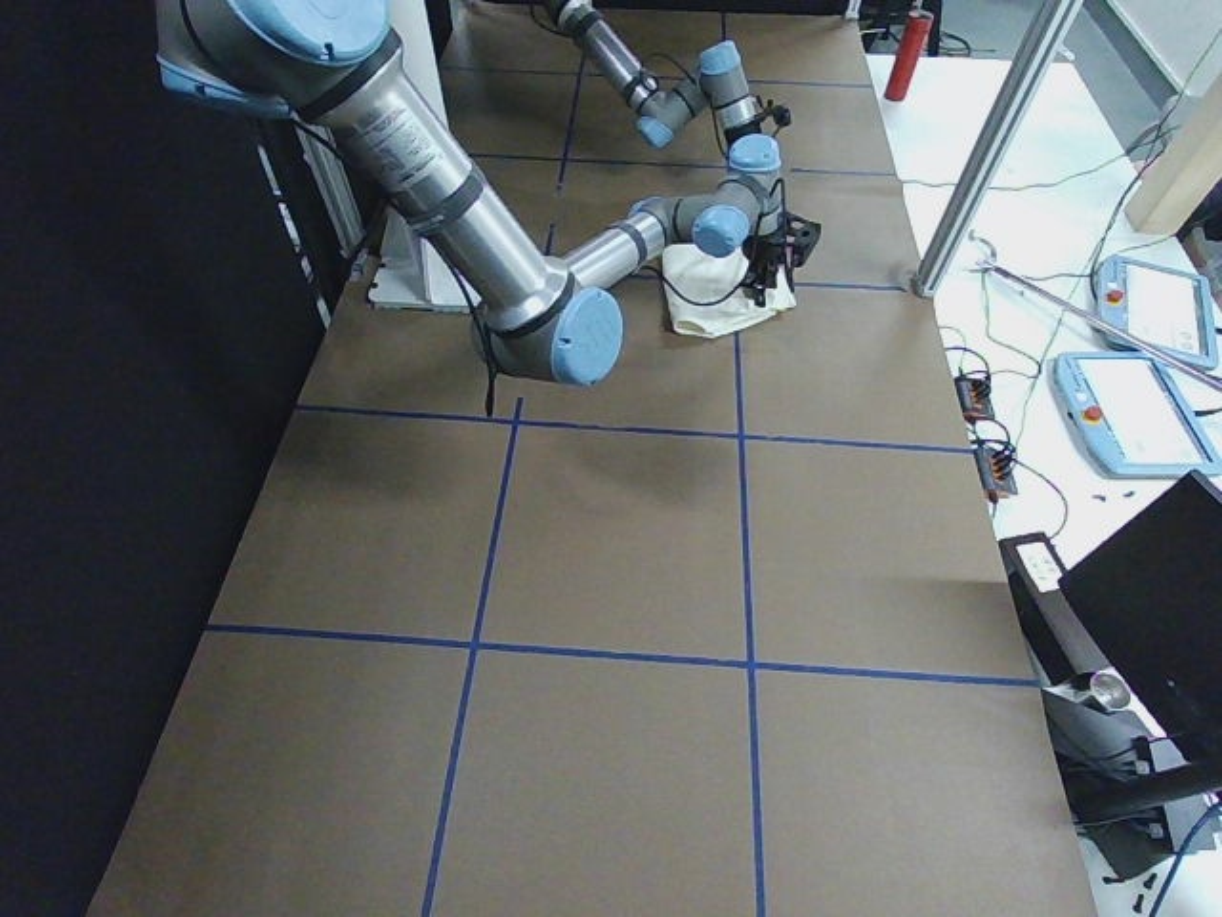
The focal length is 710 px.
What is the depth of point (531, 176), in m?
1.661
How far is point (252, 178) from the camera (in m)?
1.146
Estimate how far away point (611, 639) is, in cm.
102.4
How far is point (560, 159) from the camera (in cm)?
170.6
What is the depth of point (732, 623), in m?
1.037
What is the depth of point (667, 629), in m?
1.032
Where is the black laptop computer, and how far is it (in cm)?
(1148, 598), 87.6 cm
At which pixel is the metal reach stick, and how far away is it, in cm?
(1085, 312), 153.0 cm
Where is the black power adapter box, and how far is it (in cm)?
(1062, 646), 106.7 cm
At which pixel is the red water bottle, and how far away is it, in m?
(909, 52), 1.950 m
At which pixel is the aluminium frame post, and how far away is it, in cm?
(1049, 33), 101.9 cm
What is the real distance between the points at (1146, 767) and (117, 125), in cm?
156.8
